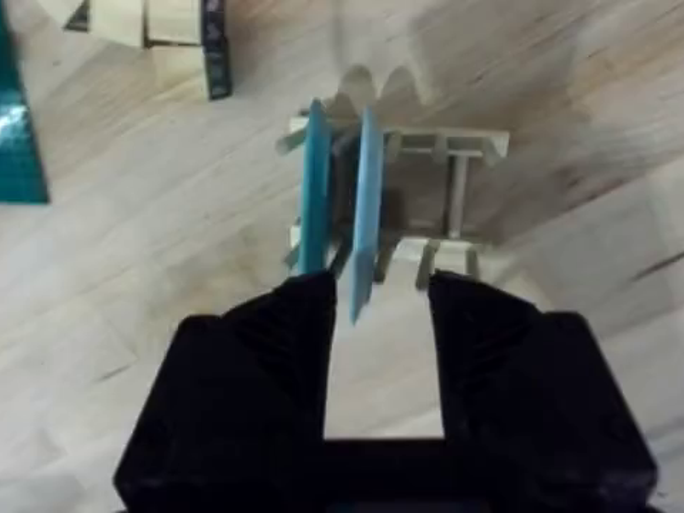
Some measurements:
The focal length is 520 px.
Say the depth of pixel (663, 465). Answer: 35.7 centimeters.
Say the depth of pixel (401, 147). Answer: 29.9 centimeters.
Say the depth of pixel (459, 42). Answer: 28.6 centimeters.
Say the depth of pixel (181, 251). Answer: 36.9 centimeters.
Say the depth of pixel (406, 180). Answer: 32.0 centimeters.
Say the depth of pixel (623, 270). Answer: 31.4 centimeters.
